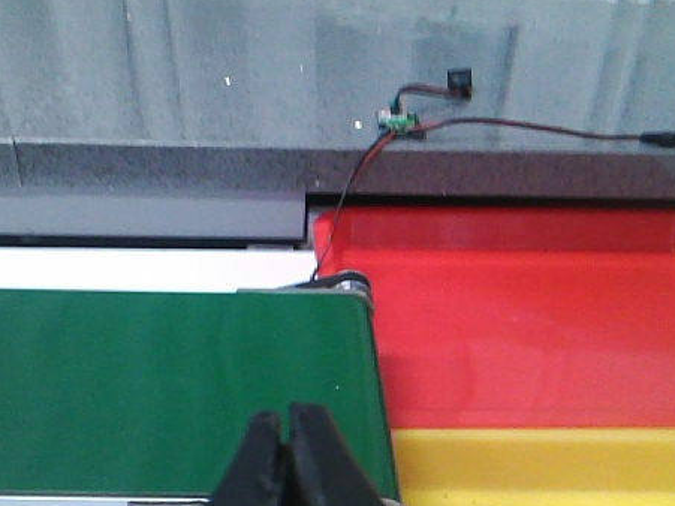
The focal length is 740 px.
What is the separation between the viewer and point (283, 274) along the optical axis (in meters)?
0.574

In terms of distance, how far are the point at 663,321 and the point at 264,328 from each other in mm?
311

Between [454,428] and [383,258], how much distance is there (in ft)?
0.752

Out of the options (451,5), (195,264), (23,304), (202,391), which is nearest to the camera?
(202,391)

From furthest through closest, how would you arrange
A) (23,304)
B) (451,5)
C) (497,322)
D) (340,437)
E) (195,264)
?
(451,5)
(195,264)
(497,322)
(23,304)
(340,437)

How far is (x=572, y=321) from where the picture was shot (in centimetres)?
53.9

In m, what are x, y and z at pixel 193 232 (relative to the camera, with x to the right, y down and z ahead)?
(-0.119, -0.017, 0.602)

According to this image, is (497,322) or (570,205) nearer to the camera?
(497,322)

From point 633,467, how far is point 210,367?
22.5 cm

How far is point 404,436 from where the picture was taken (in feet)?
1.268

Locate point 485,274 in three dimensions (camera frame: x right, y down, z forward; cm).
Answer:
(11.5, 1.7, 58.8)

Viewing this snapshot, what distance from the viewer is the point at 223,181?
1.856 ft

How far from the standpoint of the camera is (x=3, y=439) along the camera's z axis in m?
0.310

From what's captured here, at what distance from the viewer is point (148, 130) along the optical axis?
0.566 metres

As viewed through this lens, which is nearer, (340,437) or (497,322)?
(340,437)

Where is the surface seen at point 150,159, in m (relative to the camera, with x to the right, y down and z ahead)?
(-0.141, -0.071, 0.549)

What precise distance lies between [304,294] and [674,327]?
0.283m

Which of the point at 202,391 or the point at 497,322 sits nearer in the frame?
the point at 202,391

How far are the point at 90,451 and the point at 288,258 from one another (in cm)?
30.7

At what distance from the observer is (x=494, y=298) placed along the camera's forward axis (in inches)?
21.99

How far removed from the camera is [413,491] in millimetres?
391

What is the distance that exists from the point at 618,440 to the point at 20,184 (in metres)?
0.445

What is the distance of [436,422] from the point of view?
395 mm
